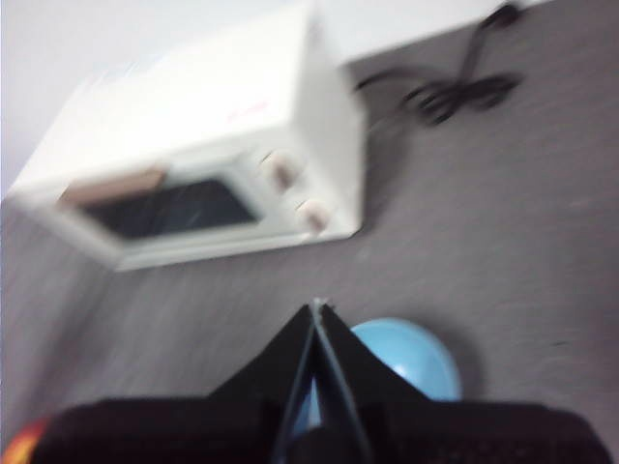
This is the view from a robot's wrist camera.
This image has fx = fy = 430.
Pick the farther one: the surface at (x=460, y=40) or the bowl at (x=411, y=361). The surface at (x=460, y=40)
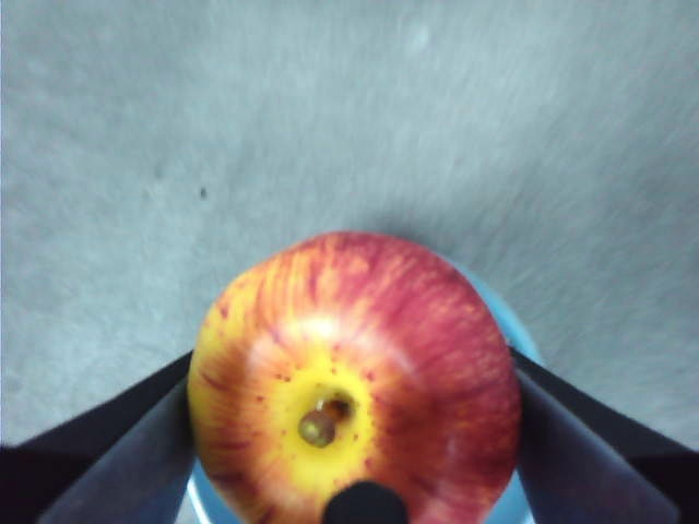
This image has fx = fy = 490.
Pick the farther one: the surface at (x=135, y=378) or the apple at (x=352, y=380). The surface at (x=135, y=378)
